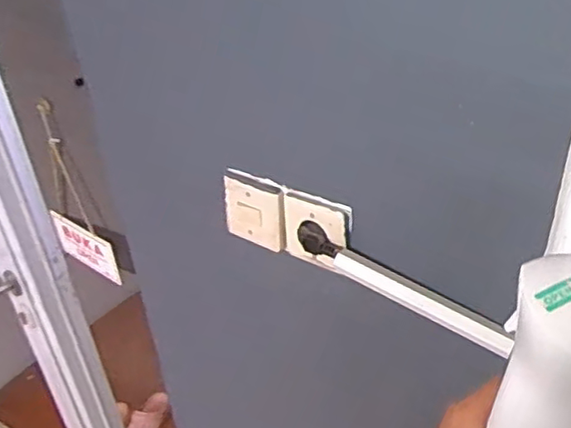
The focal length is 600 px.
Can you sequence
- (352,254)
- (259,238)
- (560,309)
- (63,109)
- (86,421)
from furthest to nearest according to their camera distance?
(86,421) → (63,109) → (259,238) → (352,254) → (560,309)

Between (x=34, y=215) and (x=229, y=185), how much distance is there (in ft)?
2.31

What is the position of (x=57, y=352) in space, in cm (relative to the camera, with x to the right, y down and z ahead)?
(-52.7, 32.9, 150.2)

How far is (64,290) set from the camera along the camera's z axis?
4.619 ft

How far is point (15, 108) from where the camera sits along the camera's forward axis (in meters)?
1.18

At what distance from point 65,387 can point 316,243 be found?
3.893 ft

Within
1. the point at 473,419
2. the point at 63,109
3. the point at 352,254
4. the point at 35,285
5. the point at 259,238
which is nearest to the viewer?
the point at 473,419

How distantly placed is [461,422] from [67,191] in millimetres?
933

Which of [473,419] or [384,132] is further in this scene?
[384,132]

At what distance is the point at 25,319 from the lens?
1.46 meters

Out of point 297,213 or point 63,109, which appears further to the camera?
point 63,109

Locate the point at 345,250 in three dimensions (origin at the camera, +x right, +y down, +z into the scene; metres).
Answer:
(0.065, 0.039, 0.626)

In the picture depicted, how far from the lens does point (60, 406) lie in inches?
64.22

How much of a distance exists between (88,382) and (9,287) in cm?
32.9

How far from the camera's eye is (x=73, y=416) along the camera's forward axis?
1.65 m

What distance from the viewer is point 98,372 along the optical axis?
1.60 meters

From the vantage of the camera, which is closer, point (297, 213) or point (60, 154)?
point (297, 213)

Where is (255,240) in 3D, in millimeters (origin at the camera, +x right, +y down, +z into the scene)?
(-32, 31, 708)

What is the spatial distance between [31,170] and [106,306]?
1.30 m

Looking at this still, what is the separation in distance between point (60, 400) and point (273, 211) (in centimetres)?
118.7

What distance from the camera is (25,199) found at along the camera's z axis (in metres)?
1.25

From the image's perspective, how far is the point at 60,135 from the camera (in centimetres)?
104.6

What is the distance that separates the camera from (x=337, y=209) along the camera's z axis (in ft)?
2.03
